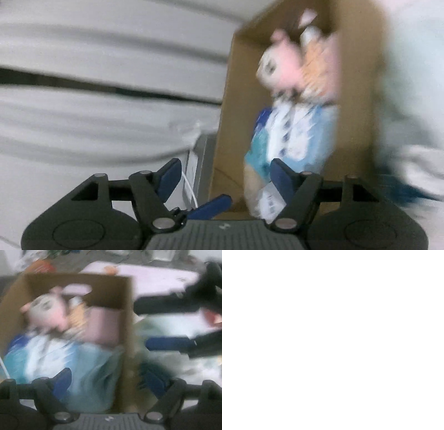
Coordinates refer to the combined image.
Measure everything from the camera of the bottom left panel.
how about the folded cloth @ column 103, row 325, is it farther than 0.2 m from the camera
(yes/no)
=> yes
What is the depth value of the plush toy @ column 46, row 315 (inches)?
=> about 13.3 in
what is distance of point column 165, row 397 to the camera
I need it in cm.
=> about 7.7 cm
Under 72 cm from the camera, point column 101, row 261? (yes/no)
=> no
